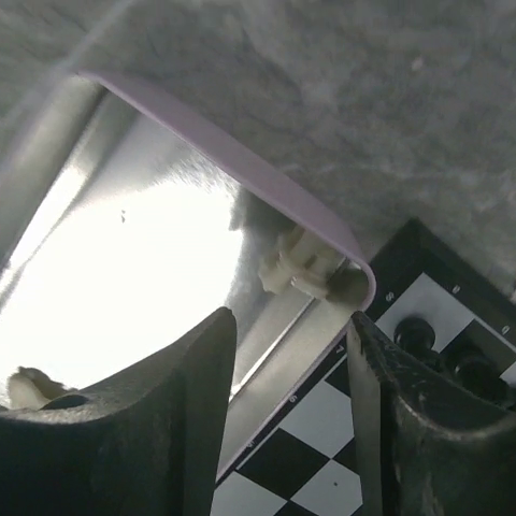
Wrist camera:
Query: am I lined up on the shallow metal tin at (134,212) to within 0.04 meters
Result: No
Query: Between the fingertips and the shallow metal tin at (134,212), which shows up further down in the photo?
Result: In the photo, the fingertips appear further down.
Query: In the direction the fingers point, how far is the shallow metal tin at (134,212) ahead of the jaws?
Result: 52 millimeters more.
